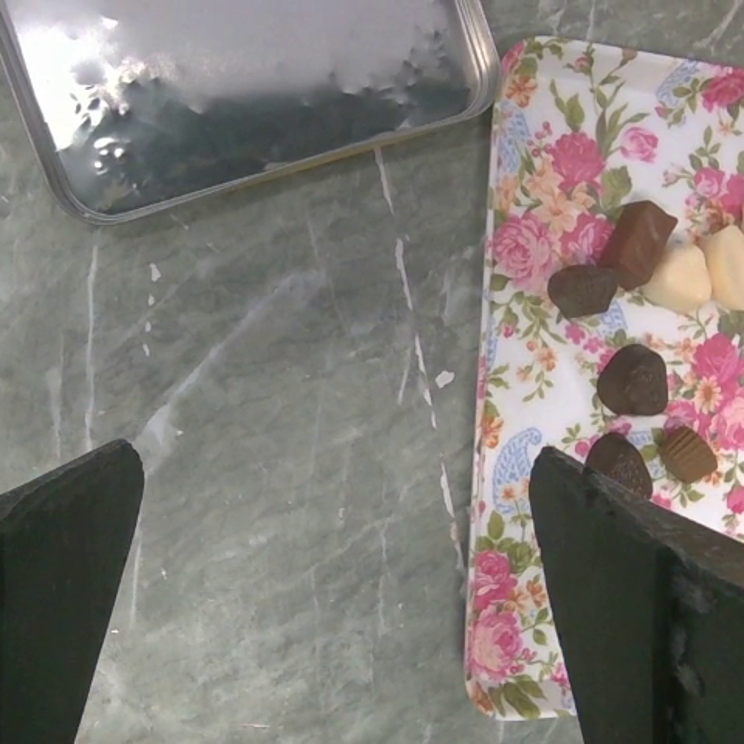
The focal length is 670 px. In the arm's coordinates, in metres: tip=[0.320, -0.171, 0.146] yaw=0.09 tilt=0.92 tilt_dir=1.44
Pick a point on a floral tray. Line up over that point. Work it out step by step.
Floral tray: at (628, 124)
Going straight down, the gripper lands at: (256, 417)
Error right in the image ≈ 0.167 m
Error up in the image ≈ 0.135 m
Image right, in the arm's axes = (cos(yaw), sin(yaw)) = (cos(0.09), sin(0.09)) = (0.996, 0.090)
Image up, in the arm's axes = (-sin(yaw), cos(yaw)) = (-0.090, 0.996)
Move = error right * image right + error up * image up = 0.167 * (0.996, 0.090) + 0.135 * (-0.090, 0.996) = (0.154, 0.149) m
Target = tip + move = (0.320, -0.171) + (0.154, 0.149) = (0.474, -0.022) m
Distance to move = sqrt(0.154^2 + 0.149^2) = 0.214 m
Lined up to begin with (within 0.02 m)? 0.214 >= 0.02, so no
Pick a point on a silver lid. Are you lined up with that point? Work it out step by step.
Silver lid: at (189, 96)
Going straight down, the gripper lands at: (256, 417)
Error right in the image ≈ -0.029 m
Error up in the image ≈ 0.127 m
Image right, in the arm's axes = (cos(yaw), sin(yaw)) = (cos(0.09), sin(0.09)) = (0.996, 0.090)
Image up, in the arm's axes = (-sin(yaw), cos(yaw)) = (-0.090, 0.996)
Move = error right * image right + error up * image up = -0.029 * (0.996, 0.090) + 0.127 * (-0.090, 0.996) = (-0.040, 0.124) m
Target = tip + move = (0.320, -0.171) + (-0.040, 0.124) = (0.280, -0.047) m
Distance to move = sqrt((-0.040)^2 + 0.124^2) = 0.130 m
Lined up (within 0.02 m)? 0.130 >= 0.02, so no
